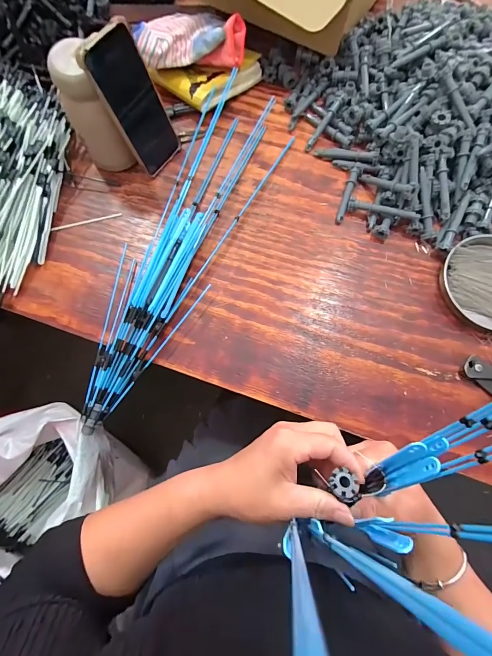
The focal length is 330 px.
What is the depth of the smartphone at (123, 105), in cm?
43.6
